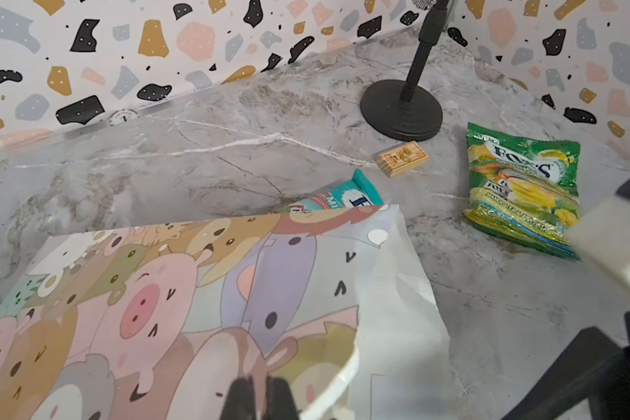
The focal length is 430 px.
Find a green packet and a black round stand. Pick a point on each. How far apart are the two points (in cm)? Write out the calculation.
Green packet: at (522, 170), depth ~ 52.4 cm
Black round stand: at (407, 120), depth ~ 58.1 cm
Offset in the image plane ~ 13.7 cm
Depth offset = 58.1 - 52.4 = 5.7 cm
Total distance = sqrt(offset in the image plane**2 + depth offset**2) = sqrt(13.7**2 + 5.7**2) = 14.8 cm
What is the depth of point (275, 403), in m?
0.084
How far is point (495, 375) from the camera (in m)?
0.382
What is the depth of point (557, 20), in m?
0.673
